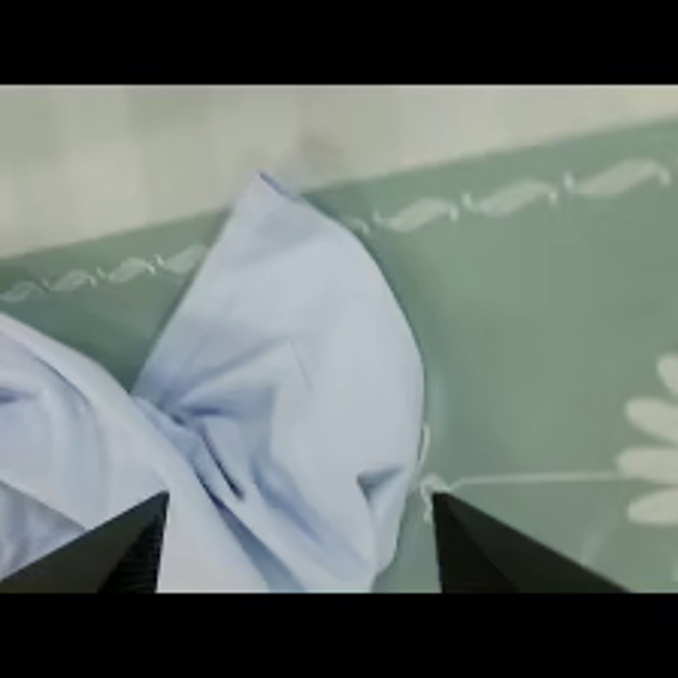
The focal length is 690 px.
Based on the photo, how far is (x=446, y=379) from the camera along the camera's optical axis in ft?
0.932

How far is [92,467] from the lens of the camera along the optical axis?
1.115ft

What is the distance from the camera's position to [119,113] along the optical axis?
0.315 metres

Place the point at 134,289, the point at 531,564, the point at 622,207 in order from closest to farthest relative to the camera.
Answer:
the point at 531,564 < the point at 622,207 < the point at 134,289

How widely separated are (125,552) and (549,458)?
18.4 cm

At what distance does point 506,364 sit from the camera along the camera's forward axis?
273 millimetres

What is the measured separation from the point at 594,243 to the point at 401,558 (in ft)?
0.522

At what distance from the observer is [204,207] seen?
308mm

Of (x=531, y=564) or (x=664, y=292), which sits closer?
(x=531, y=564)

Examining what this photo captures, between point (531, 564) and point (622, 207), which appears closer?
point (531, 564)

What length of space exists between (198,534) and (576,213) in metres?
0.202

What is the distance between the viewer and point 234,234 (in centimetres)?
30.1

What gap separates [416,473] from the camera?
30.3 cm

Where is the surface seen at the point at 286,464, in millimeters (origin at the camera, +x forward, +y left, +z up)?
(314, 4, -40)

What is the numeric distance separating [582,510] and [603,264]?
0.098 metres

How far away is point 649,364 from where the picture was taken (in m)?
0.251

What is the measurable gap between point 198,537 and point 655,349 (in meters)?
0.200

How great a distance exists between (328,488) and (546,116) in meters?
0.173

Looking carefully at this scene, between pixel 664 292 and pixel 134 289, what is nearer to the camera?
pixel 664 292

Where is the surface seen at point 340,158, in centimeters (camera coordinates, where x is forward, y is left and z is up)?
(27.8, -1.8, 8.7)

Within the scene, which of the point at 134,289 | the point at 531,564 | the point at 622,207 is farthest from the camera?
the point at 134,289

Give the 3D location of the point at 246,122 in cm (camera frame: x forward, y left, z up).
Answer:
(29.1, 2.0, 10.7)

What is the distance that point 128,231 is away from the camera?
0.328 meters
